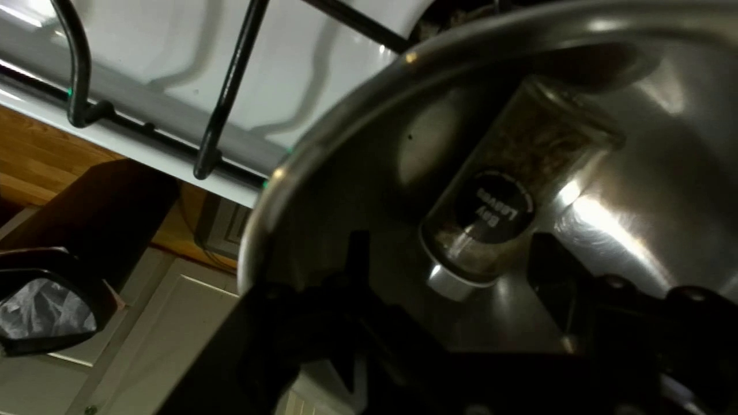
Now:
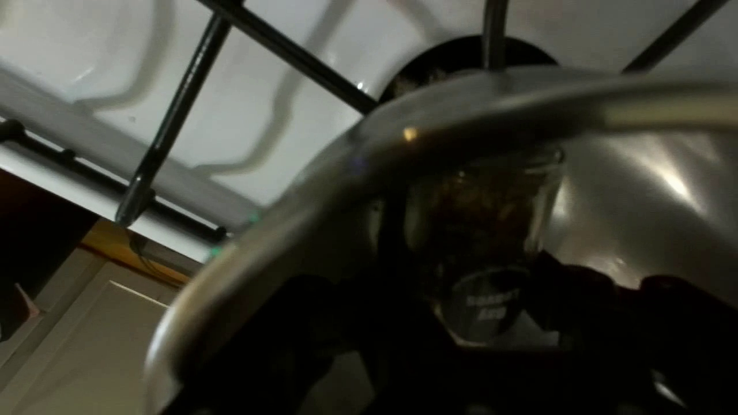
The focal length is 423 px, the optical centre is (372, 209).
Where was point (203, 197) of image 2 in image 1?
[260, 155]
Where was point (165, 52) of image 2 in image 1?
[218, 27]
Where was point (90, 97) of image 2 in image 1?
[161, 77]
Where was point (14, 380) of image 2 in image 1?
[111, 367]
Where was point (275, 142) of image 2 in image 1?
[317, 97]
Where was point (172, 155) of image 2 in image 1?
[232, 118]
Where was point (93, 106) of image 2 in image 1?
[164, 84]
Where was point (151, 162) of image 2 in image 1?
[219, 116]
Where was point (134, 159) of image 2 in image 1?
[202, 125]
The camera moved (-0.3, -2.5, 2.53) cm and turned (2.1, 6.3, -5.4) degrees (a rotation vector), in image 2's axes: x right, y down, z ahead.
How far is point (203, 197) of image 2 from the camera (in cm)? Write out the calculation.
In image 1: (260, 155)
Lens distortion: small
Without the rotation = (260, 155) rotated by (-2.1, -6.3, 5.4) degrees = (214, 156)
Shift in y = 156 - 197 = -41 px
Pixels from centre = 156 - 209 = -53 px
Depth = (focal length × move down - pixels from centre × move ahead) / shift = (423 × (-2.5) - (-53) × 2.53) / (-41) = (-1057.5 - (-134.09)) / (-41) = -923.41 / (-41) = 22.5 cm
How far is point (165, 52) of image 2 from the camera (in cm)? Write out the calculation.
In image 1: (218, 27)
Lens distortion: small
Without the rotation = (218, 27) rotated by (-2.1, -6.3, 5.4) degrees = (184, 21)
Shift in y = 21 - 52 = -31 px
Pixels from centre = 21 - 209 = -188 px
Depth = (focal length × move down - pixels from centre × move ahead) / shift = (423 × (-2.5) - (-188) × 2.53) / (-31) = (-1057.5 - (-475.64)) / (-31) = -581.86 / (-31) = 18.8 cm
